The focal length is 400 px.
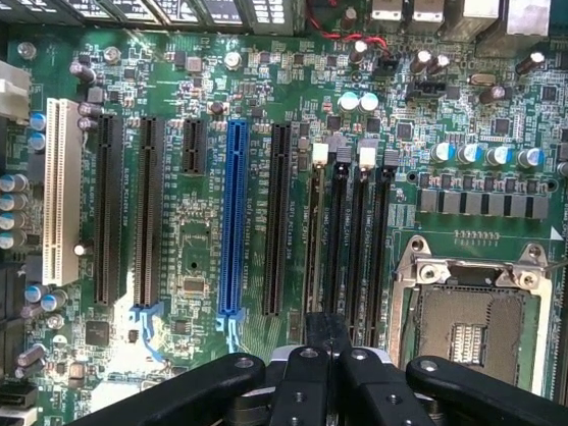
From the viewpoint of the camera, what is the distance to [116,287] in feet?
0.628

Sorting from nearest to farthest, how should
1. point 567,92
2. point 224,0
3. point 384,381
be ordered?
point 384,381 < point 224,0 < point 567,92

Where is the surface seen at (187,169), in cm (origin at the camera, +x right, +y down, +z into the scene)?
(-4.5, -2.0, 18.7)

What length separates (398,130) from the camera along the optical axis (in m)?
0.188

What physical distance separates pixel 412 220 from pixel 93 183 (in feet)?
0.508

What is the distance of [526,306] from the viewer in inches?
7.50

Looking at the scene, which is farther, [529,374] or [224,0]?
[529,374]

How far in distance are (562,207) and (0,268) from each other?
264 mm

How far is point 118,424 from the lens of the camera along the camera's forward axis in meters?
0.079

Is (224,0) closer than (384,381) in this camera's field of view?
No

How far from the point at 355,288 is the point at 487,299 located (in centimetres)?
6.4

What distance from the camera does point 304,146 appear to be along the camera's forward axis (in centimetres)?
19.0

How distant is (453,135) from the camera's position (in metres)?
0.187

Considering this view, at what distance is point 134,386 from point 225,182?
0.365 ft

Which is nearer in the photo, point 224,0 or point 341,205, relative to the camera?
point 224,0

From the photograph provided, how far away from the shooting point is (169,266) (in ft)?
0.646

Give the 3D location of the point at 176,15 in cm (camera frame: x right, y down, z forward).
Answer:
(-5.0, -9.2, 18.6)

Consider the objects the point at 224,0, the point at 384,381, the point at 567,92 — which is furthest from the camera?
the point at 567,92

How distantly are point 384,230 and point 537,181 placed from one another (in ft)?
0.251

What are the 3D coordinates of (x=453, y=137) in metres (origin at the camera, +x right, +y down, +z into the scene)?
(0.080, -0.036, 0.187)

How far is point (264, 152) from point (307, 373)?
115 mm

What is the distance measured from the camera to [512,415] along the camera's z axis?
0.270ft

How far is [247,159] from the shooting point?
189 mm
